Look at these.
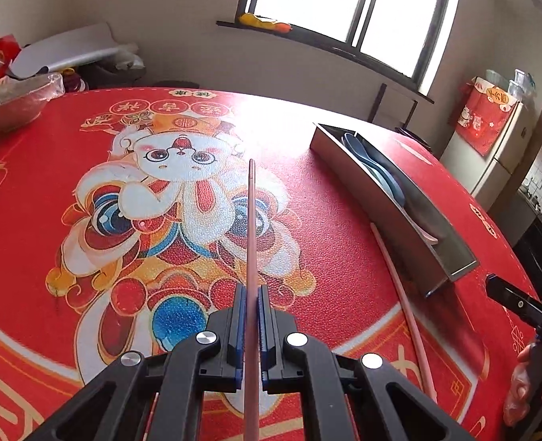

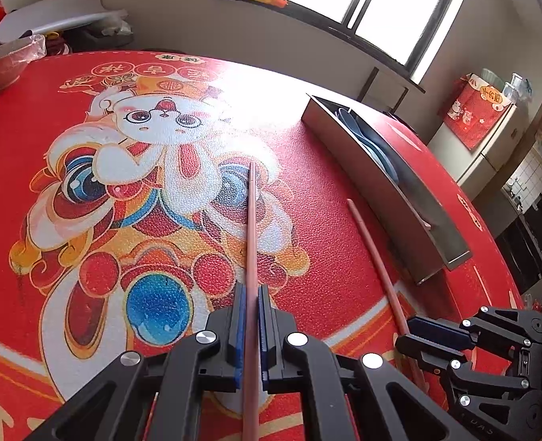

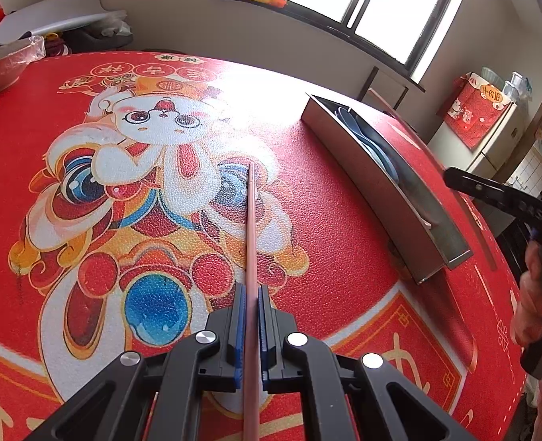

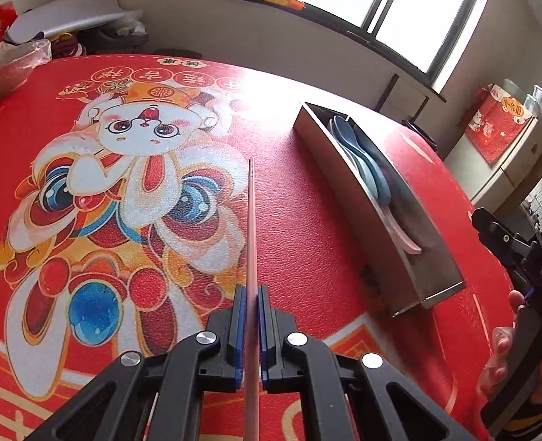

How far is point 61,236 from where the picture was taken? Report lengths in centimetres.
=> 12.1 cm, roughly.
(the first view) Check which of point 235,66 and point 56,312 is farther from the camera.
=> Probably point 235,66.
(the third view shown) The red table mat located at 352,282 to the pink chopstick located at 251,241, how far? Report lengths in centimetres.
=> ~7.9 cm
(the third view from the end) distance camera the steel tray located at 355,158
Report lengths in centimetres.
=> Around 25.4 cm.
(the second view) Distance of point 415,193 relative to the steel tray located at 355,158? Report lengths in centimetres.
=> About 9.7 cm.
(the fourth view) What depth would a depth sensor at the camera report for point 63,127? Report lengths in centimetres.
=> Close to 18.2 cm.
